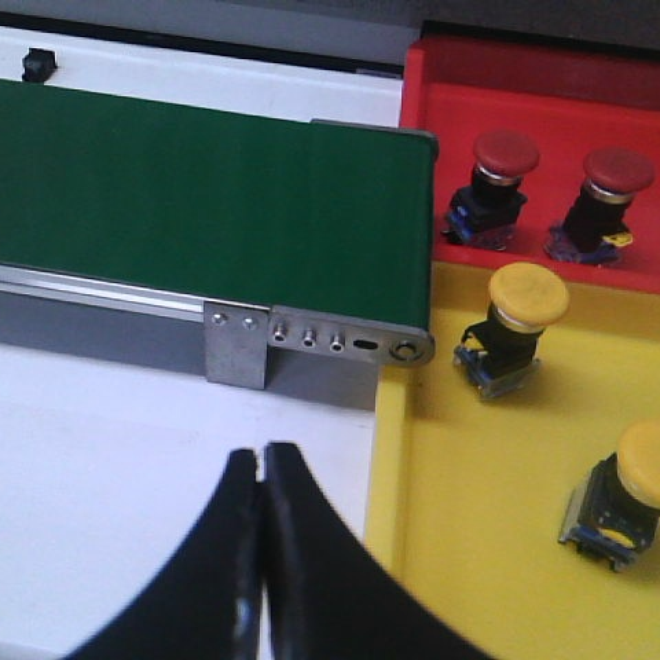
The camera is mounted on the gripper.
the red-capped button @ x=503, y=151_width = 4 centimeters
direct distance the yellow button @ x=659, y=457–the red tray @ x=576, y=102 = 37 centimeters
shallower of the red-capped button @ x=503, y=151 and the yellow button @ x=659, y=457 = the yellow button
